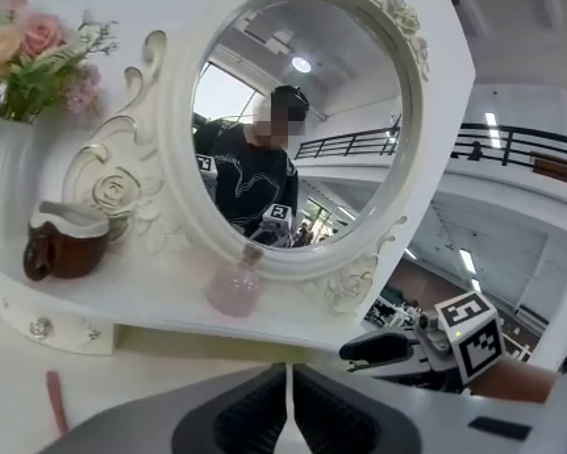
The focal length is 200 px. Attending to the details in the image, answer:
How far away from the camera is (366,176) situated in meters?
3.82

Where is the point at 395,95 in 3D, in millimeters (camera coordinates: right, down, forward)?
(2647, -3314, 4177)

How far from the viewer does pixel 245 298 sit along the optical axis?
281mm

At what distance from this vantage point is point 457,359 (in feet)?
0.44

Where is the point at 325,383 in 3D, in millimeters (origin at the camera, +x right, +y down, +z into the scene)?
(18, 65, 66)

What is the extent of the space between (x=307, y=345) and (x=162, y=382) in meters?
0.23

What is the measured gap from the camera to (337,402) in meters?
0.05

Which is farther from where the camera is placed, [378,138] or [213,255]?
[378,138]

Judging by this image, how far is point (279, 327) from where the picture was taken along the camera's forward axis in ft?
1.00

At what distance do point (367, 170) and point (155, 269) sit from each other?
168.12 inches

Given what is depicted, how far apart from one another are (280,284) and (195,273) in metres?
0.17

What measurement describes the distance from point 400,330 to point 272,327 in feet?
0.65

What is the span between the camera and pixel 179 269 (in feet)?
0.97

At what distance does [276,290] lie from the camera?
384mm

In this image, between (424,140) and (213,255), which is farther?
(424,140)

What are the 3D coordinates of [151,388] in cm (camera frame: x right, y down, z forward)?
(-16.7, 19.2, 16.8)

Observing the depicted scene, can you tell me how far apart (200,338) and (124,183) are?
27.7cm

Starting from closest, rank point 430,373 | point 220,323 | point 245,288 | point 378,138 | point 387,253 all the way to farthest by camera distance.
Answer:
point 430,373 < point 220,323 < point 245,288 < point 387,253 < point 378,138

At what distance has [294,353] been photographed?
38.6 centimetres

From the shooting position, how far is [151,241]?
27.4 cm

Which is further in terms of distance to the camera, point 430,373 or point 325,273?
point 325,273

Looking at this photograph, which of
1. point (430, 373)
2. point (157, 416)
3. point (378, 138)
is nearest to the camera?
point (157, 416)

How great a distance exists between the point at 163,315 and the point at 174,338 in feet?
0.36
